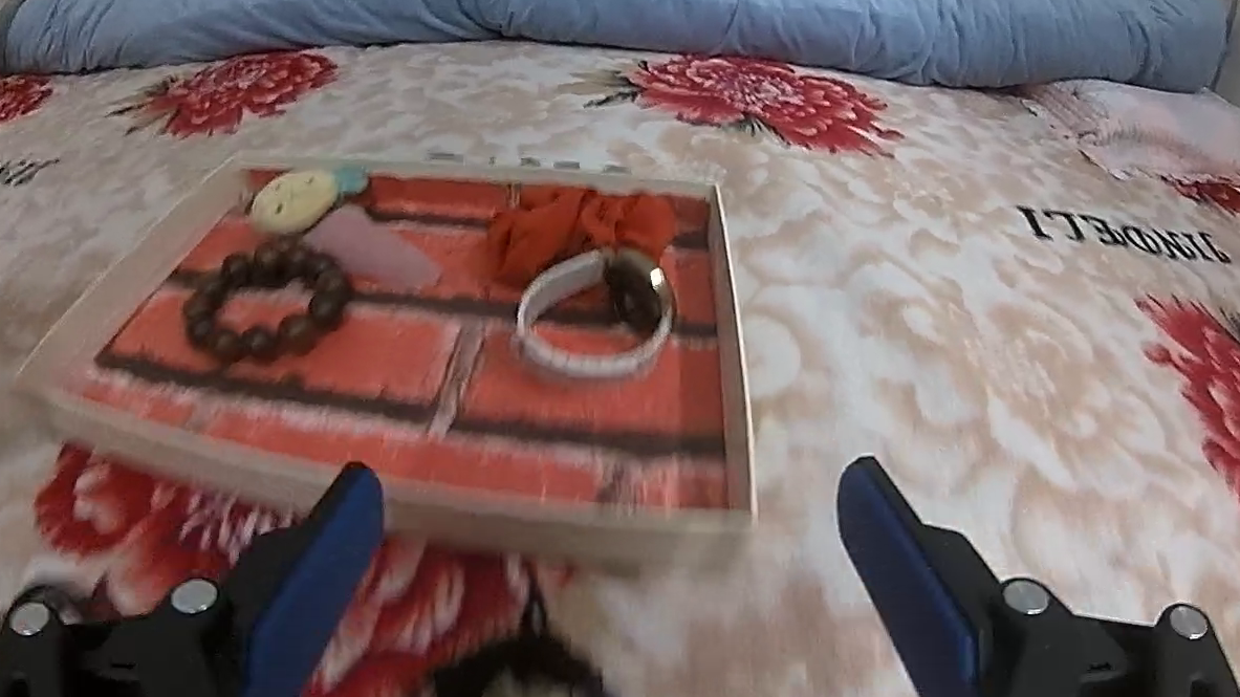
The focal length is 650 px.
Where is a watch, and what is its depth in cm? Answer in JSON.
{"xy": [643, 299], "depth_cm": 29.3}
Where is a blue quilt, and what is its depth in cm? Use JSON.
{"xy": [916, 5], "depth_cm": 65.3}
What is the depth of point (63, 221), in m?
0.378
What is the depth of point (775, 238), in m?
0.378
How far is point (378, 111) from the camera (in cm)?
54.8
